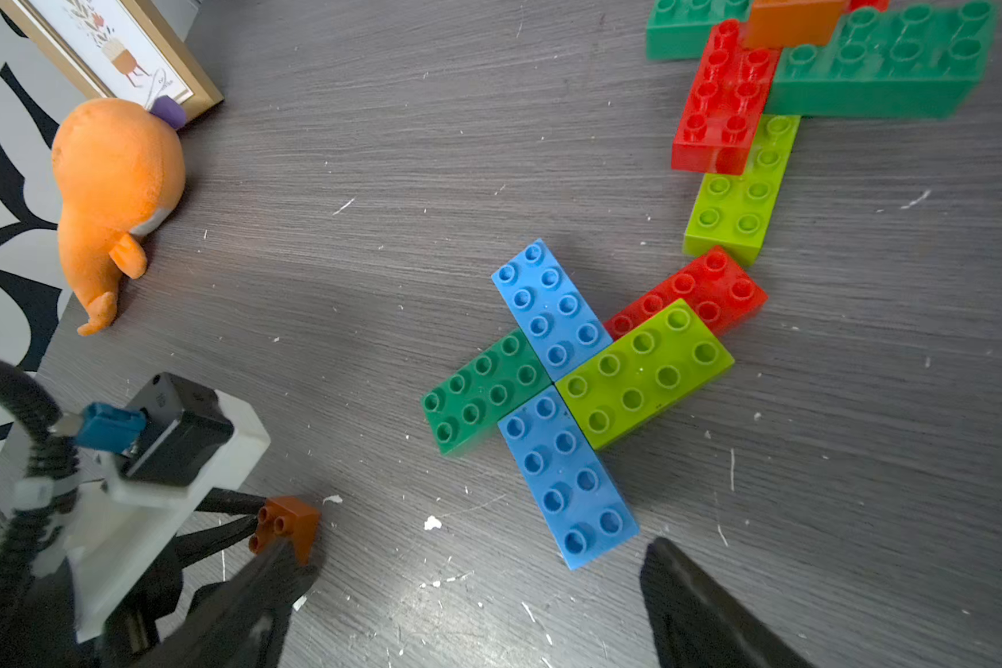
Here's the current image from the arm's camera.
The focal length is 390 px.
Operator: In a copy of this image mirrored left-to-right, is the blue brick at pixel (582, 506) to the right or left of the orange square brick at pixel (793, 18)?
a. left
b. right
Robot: b. right
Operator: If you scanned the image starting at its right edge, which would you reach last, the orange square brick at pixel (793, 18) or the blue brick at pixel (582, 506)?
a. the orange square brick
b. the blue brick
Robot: b. the blue brick
